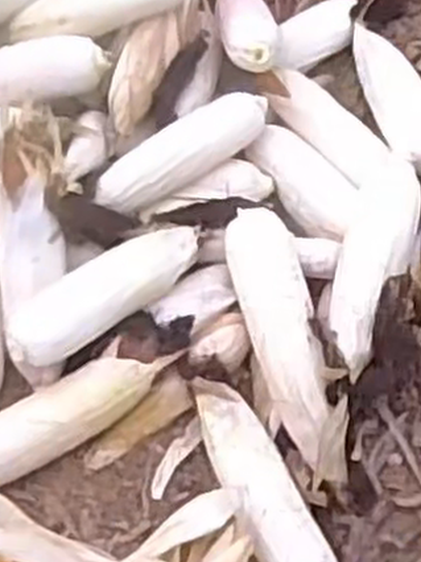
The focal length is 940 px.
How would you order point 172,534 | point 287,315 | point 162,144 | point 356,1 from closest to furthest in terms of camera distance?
point 172,534 < point 287,315 < point 162,144 < point 356,1

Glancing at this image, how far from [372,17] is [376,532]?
54.1cm

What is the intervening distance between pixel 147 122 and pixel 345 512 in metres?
0.419

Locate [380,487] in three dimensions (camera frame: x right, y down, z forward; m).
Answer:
(0.147, 0.177, 0.808)

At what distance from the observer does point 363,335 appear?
2.564 ft

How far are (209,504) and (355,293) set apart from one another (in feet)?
0.704

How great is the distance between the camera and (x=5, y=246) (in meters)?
0.840

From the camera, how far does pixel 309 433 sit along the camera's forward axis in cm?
78.6

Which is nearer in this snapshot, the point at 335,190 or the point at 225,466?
the point at 225,466

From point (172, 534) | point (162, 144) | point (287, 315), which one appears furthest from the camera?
point (162, 144)

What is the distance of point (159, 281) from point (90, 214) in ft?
0.306

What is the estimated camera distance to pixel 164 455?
2.766ft

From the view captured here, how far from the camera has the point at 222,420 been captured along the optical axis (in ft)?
2.684

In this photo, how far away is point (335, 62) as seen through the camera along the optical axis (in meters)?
1.011

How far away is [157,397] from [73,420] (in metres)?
0.075

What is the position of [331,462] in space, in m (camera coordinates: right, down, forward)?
(0.102, 0.151, 0.786)

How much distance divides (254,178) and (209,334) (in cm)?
17.9

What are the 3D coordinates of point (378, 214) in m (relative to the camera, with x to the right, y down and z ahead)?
(0.152, -0.060, 0.839)

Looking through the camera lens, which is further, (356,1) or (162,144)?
(356,1)

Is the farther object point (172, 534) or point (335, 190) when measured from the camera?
point (335, 190)

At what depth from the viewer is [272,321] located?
2.649 ft

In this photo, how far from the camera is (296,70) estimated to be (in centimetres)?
96.0

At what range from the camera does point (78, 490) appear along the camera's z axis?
83.1 centimetres
